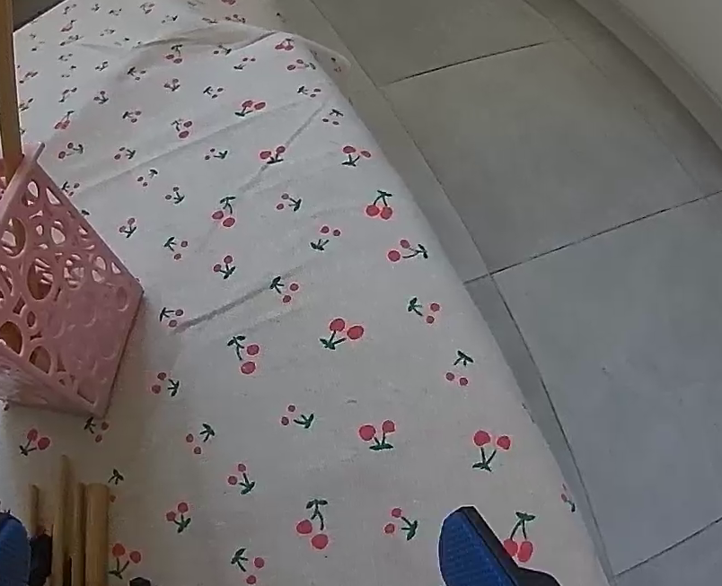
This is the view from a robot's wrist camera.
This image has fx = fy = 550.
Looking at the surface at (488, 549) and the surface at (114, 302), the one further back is the surface at (114, 302).
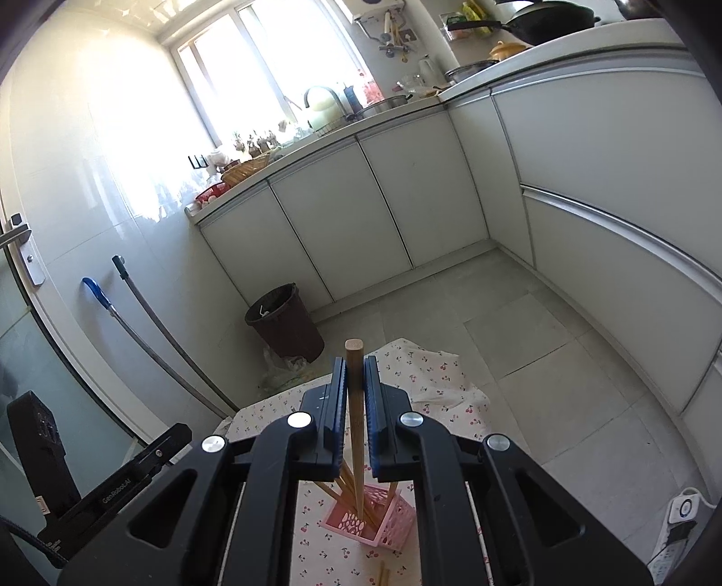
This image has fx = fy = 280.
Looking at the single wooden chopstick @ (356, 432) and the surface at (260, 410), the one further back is the surface at (260, 410).
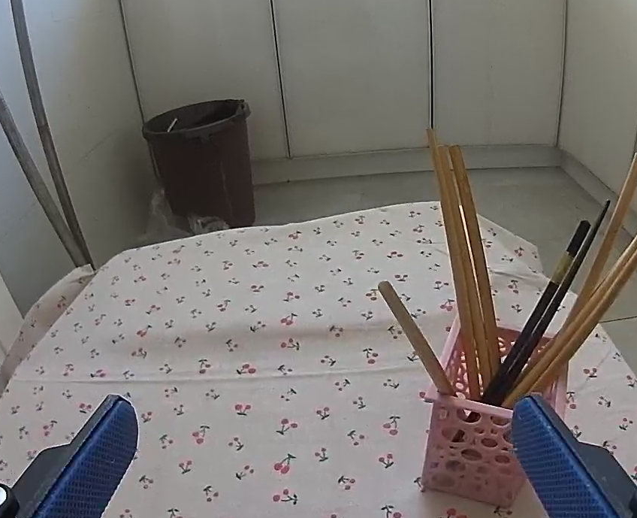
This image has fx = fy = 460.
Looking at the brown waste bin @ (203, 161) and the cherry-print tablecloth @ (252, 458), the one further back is the brown waste bin.
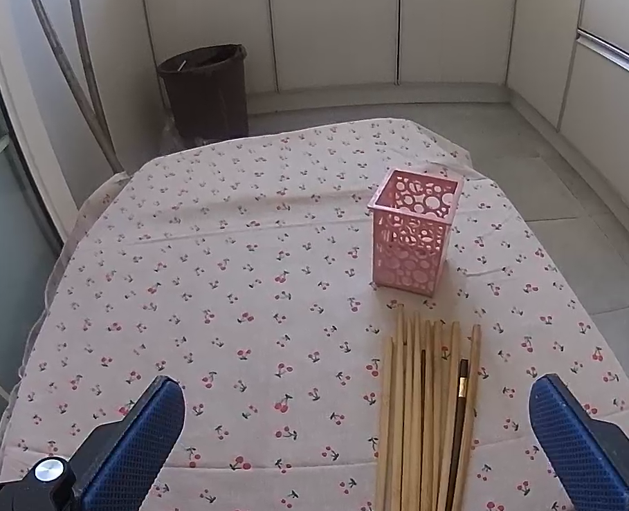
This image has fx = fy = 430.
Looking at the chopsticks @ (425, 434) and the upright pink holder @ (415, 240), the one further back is the upright pink holder.
